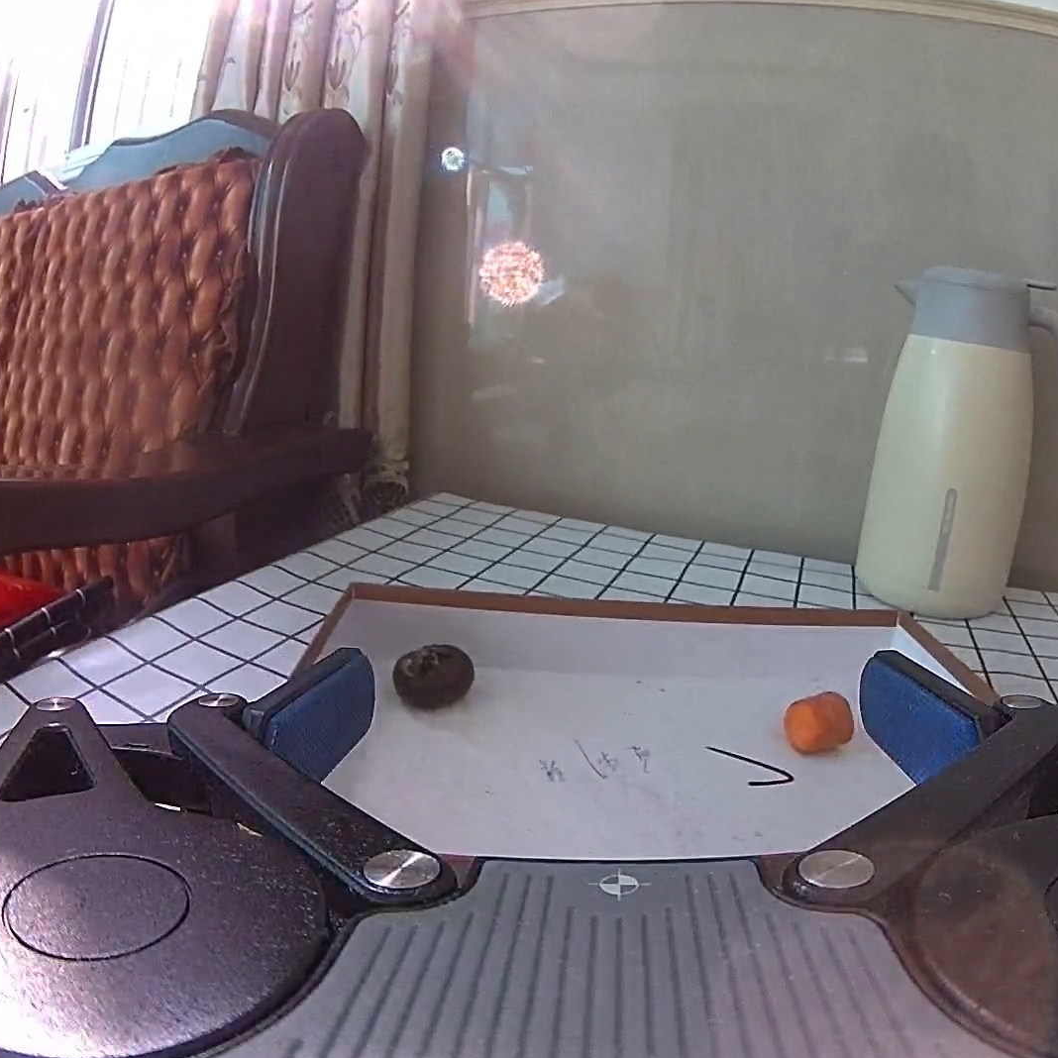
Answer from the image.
Prompt: the dark wrinkled fruit at pixel (433,674) how wide
[centimetres] Leave out the unit.
Response: 4

Prompt: What's the range from the camera to the woven cushion at pixel (76,347)? [centimetres] Leave out the unit.
Response: 68

Prompt: Estimate how far from the lens the shallow white tray at pixel (621,621) is. [centimetres] Leave out the unit.
Response: 41

